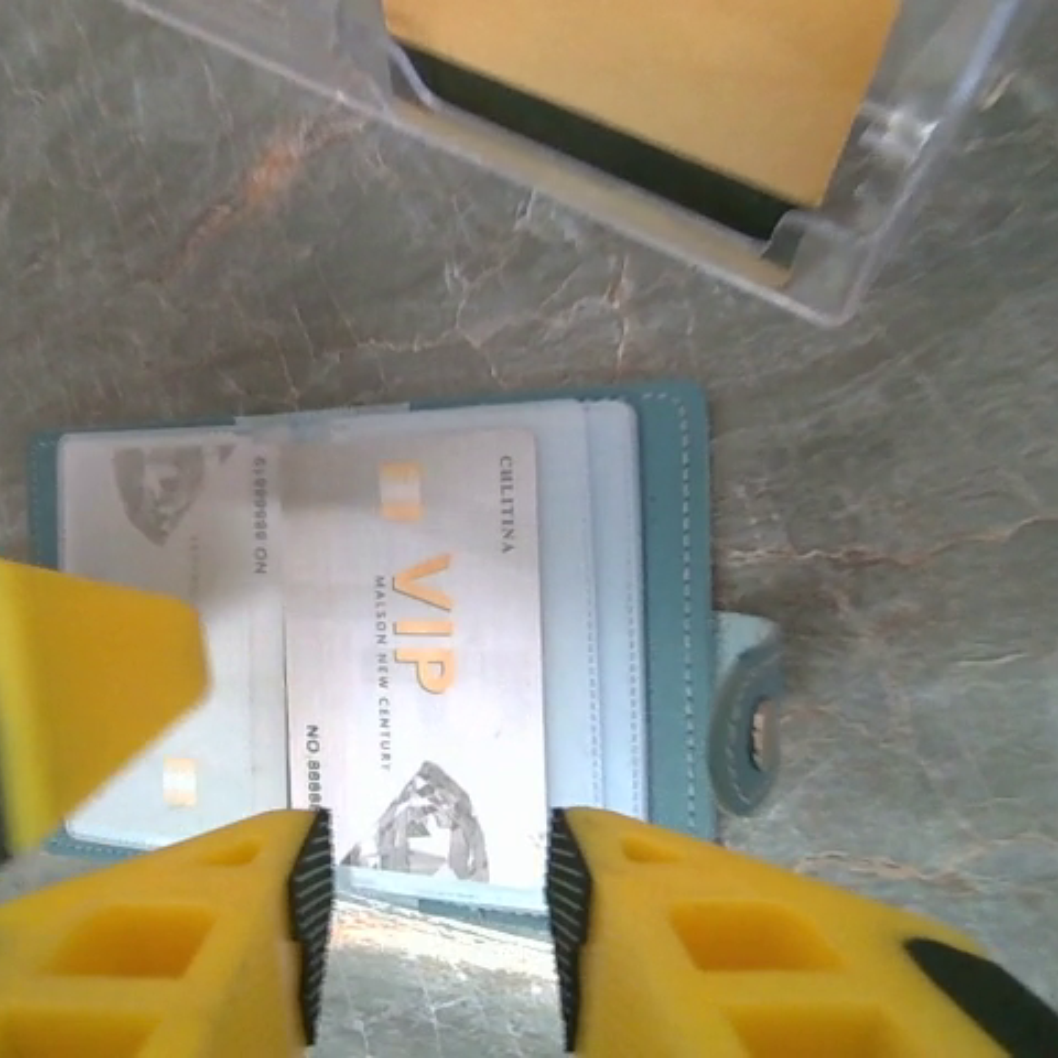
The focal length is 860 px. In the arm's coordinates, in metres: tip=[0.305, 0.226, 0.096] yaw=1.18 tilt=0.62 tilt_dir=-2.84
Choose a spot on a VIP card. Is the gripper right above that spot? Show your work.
VIP card: pixel (417, 662)
Going straight down, the gripper lands at: (597, 718)
Offset right in the picture ≈ -0.035 m
Offset up in the picture ≈ 0.008 m
Picture right, in the arm's axes = (cos(yaw), sin(yaw)) = (cos(1.18), sin(1.18)) = (0.381, 0.925)
Picture up, in the arm's axes = (-sin(yaw), cos(yaw)) = (-0.925, 0.381)
Move = offset right · picture right + offset up · picture up = -0.035 · (0.381, 0.925) + 0.008 · (-0.925, 0.381) = (-0.021, -0.029) m
Target = tip + move = (0.305, 0.226) + (-0.021, -0.029) = (0.284, 0.197) m
Length of the move = √((-0.021)² + (-0.029)²) = 0.036 m
Lined up (within 0.02 m)? 0.036 ≥ 0.02, so no
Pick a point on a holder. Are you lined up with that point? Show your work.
Holder: pixel (660, 419)
Going straight down, the gripper lands at: (597, 718)
Offset right in the picture ≈ 0.011 m
Offset up in the picture ≈ 0.054 m
Picture right, in the arm's axes = (cos(yaw), sin(yaw)) = (cos(1.18), sin(1.18)) = (0.381, 0.925)
Picture up, in the arm's axes = (-sin(yaw), cos(yaw)) = (-0.925, 0.381)
Move = offset right · picture right + offset up · picture up = 0.011 · (0.381, 0.925) + 0.054 · (-0.925, 0.381) = (-0.046, 0.031) m
Target = tip + move = (0.305, 0.226) + (-0.046, 0.031) = (0.259, 0.257) m
Length of the move = √((-0.046)² + 0.031²) = 0.055 m
Lined up (within 0.02 m)? 0.055 ≥ 0.02, so no
